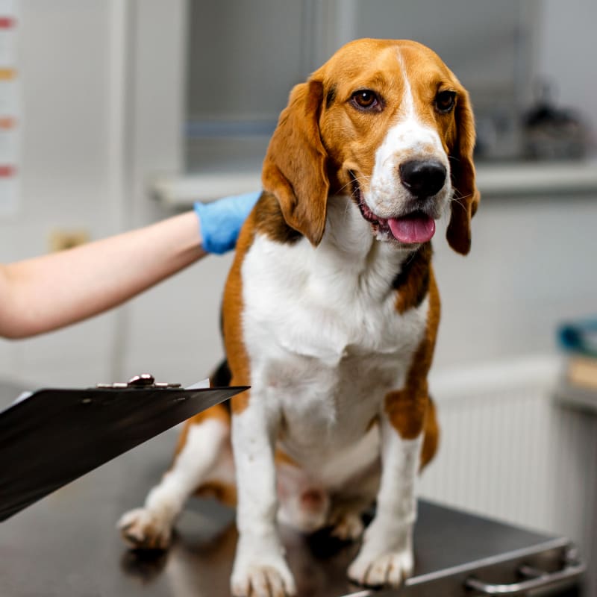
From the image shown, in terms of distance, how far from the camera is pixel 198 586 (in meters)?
1.26

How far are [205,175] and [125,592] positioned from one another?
1483 mm

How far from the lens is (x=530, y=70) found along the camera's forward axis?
3.33 meters

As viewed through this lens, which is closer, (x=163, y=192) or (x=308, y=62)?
(x=163, y=192)

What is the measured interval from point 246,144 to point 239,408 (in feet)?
5.68

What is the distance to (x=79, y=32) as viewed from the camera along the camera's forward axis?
2.32m

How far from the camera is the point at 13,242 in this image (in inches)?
92.2

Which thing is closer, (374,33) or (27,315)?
(27,315)

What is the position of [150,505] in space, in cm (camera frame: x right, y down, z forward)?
(-20, 28, 139)

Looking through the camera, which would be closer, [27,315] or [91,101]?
[27,315]

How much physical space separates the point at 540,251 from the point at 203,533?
207 centimetres

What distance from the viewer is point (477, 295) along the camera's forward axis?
310 cm

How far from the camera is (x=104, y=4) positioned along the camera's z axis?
2.34 m

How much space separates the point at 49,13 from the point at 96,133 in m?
0.29

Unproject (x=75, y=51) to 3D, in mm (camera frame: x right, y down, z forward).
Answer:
(-512, -566, 2326)

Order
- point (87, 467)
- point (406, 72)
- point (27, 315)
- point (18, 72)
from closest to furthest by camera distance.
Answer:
point (87, 467)
point (406, 72)
point (27, 315)
point (18, 72)

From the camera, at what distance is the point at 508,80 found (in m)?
3.29

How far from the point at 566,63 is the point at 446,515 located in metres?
2.23

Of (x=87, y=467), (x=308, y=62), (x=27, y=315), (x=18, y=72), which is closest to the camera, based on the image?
(x=87, y=467)

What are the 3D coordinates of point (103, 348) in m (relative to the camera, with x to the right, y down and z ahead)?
(-0.48, 0.13, 2.52)

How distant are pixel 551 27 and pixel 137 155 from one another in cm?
161

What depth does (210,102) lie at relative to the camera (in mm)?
2748

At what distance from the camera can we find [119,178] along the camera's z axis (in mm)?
2439
